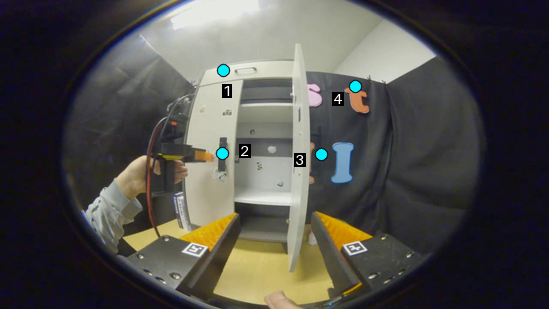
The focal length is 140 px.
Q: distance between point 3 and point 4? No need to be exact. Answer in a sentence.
I get 68 centimetres.
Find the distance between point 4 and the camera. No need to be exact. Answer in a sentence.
It's about 79 centimetres away.
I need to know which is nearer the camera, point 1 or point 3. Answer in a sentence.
That's point 1.
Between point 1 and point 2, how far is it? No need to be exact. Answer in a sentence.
It comes to 52 centimetres.
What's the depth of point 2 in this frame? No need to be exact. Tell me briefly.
49 centimetres.
